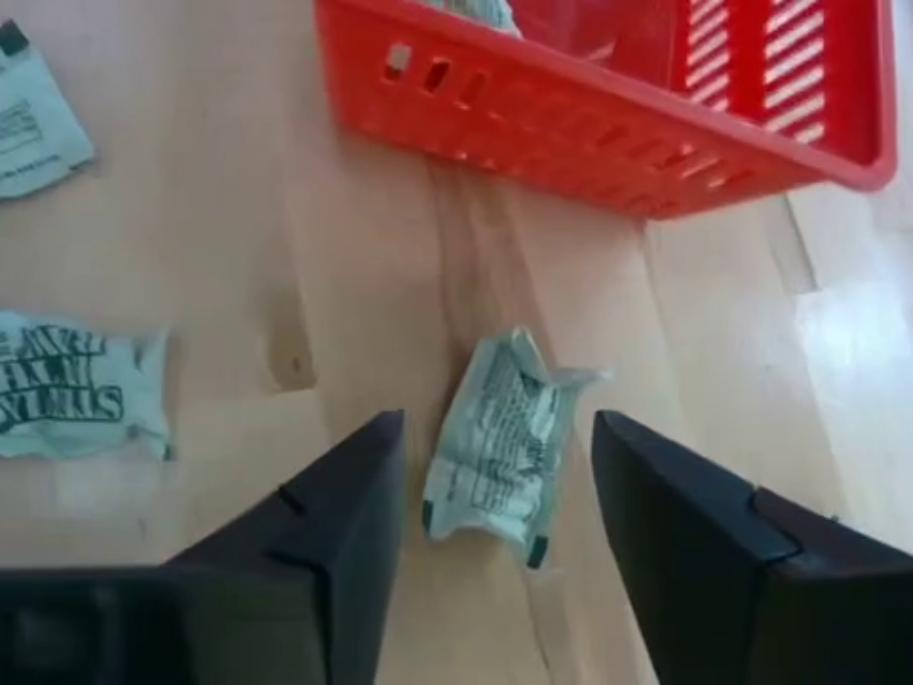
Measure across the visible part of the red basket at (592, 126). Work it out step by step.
Physical size: about 11.0 cm
Edges: (333, 109), (894, 109)
Apparent size = 894 - 333 = 561 px
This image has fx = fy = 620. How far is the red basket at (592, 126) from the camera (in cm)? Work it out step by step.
Distance = focal length * physical size / apparent size = 620 * 11.0 / 561 = 12.2 cm
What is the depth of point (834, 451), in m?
0.167
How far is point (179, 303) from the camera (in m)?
0.125
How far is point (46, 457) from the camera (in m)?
0.113
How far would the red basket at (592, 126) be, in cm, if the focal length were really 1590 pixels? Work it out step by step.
Distance = focal length * physical size / apparent size = 1590 * 11.0 / 561 = 31.2 cm
